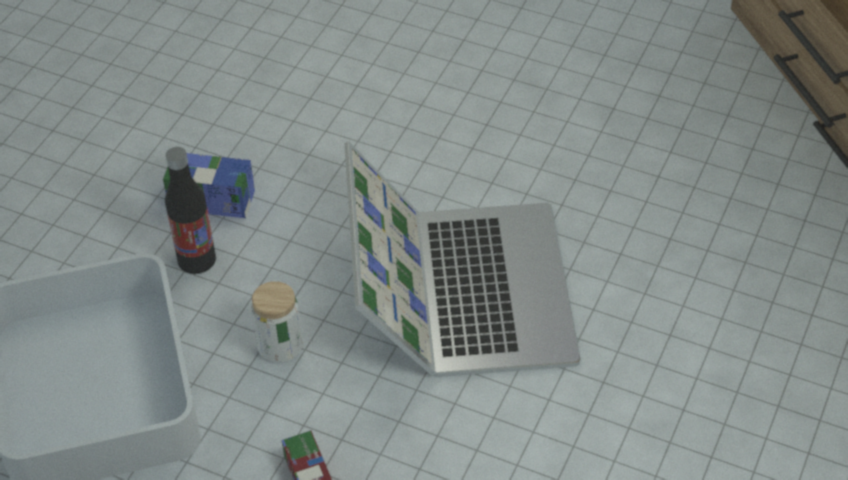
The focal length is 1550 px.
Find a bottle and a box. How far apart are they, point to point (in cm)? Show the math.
Bottle: at (188, 216), depth ≈ 226.9 cm
Box: at (222, 183), depth ≈ 239.3 cm
Difference in the image plane ≈ 6.3 cm
Depth difference = 239.3 - 226.9 = 12.4 cm
Straight-line distance = √(difference in the image plane² + depth difference²) = √(6.3² + 12.4²) = 13.9 cm
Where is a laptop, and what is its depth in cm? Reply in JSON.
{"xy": [459, 279], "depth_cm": 233.1}
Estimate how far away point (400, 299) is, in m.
2.217
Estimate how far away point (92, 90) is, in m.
2.644
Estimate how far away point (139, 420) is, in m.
2.183
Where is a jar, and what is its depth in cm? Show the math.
Pixel: (276, 321)
Edge pixels: (254, 324), (299, 318)
Size in the image = √((299 - 254)² + (324 - 318)²) = 45 px
Physical size ≈ 6.3 cm
Depth = focal length × physical size / size in the image = 1550 × 6.3 / 45 = 217.0 cm
